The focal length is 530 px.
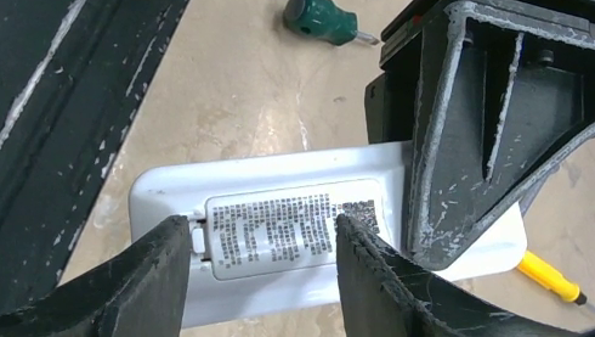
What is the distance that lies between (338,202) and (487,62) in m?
0.07

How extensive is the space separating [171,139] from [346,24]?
6.53 inches

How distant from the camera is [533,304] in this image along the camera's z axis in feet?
1.66

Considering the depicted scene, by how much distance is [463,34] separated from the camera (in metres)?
0.16

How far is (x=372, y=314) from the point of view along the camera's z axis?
102mm

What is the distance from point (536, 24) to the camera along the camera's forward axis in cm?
16.6

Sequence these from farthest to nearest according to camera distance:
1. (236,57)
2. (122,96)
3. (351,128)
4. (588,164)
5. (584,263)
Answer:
(588,164) > (584,263) > (351,128) > (236,57) > (122,96)

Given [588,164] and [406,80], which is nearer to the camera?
[406,80]

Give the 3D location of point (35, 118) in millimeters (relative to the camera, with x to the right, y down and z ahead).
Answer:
(-151, -29, 293)

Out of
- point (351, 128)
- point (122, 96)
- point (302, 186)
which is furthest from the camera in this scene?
point (351, 128)

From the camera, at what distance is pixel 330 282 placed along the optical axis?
16.4cm

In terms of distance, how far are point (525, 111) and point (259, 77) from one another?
238mm

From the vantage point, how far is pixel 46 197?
0.29m

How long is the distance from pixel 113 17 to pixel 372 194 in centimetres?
24.2

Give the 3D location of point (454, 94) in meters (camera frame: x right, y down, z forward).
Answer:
(0.050, -0.024, 0.169)

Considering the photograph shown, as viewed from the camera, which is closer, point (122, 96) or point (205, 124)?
point (122, 96)

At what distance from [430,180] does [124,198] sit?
0.21 m

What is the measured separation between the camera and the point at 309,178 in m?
0.17

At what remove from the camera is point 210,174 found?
0.522 feet

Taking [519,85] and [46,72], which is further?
[46,72]

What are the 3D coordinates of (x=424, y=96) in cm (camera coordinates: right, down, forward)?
(4.0, -2.3, 17.1)

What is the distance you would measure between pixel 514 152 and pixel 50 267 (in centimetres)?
24.1

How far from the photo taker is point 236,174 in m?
0.16
